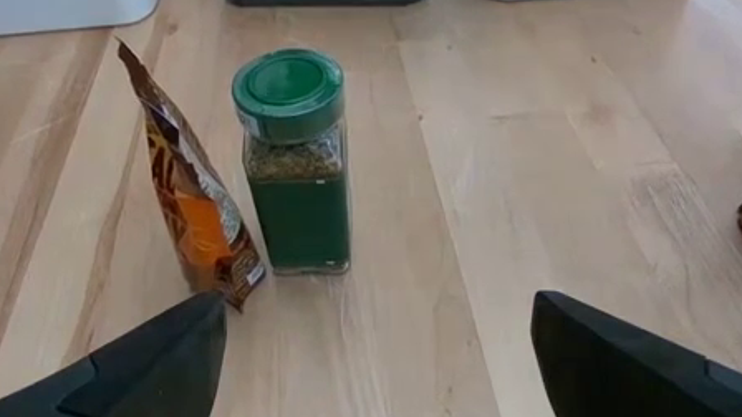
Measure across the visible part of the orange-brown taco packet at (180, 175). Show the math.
Physical span: about 13.2 cm
Edges: (119, 43), (241, 307)
Span in the image = sqrt((241 - 119)^2 + (307 - 43)^2) = 291 px
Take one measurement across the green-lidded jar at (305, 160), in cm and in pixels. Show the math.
Physical span: about 4.2 cm
Edges: (244, 164), (345, 159)
Span in the image = sqrt((345 - 244)^2 + (164 - 159)^2) = 101 px
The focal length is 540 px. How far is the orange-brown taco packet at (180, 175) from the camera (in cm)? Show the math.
Distance from the camera = focal length * physical span / span in the image = 540 * 13.2 / 291 = 24.5 cm
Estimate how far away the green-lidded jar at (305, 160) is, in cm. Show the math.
Distance from the camera = focal length * physical span / span in the image = 540 * 4.2 / 101 = 22.5 cm
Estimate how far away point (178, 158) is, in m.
0.197
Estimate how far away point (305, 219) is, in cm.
24.5
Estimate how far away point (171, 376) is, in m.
0.079
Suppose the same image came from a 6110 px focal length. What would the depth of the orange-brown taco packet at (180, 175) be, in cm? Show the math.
Distance from the camera = focal length * physical span / span in the image = 6110 * 13.2 / 291 = 277.2 cm
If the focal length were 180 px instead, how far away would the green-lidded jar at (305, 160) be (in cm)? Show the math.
Distance from the camera = focal length * physical span / span in the image = 180 * 4.2 / 101 = 7.5 cm
